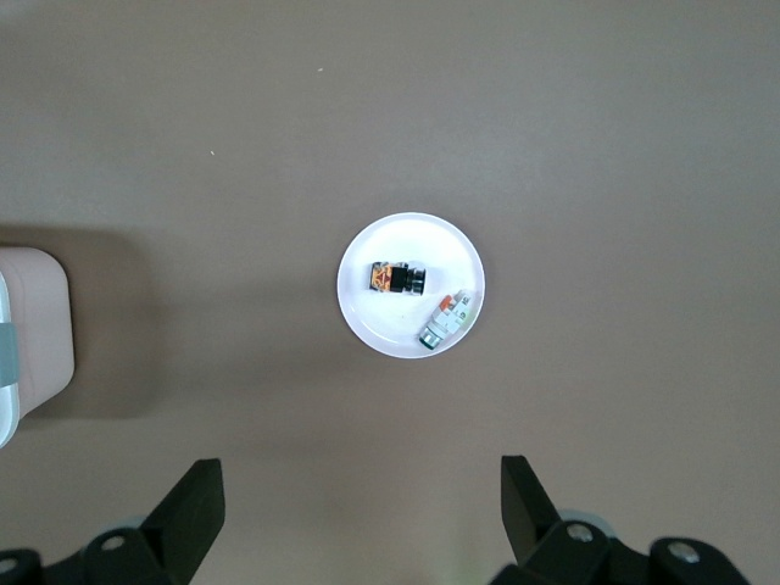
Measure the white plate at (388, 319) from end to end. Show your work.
Actual size ≈ 18.5 cm
Opposite edges: (338, 285), (484, 285)
Apparent size = 484 − 338 = 146 px
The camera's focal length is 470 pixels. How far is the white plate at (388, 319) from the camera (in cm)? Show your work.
Distance from the camera = focal length × actual size / apparent size = 470 × 18.5 / 146 = 59.6 cm
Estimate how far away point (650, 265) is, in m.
0.60
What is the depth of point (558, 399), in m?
0.63
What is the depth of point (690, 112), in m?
0.57
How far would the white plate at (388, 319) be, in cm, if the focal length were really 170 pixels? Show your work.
Distance from the camera = focal length × actual size / apparent size = 170 × 18.5 / 146 = 21.5 cm
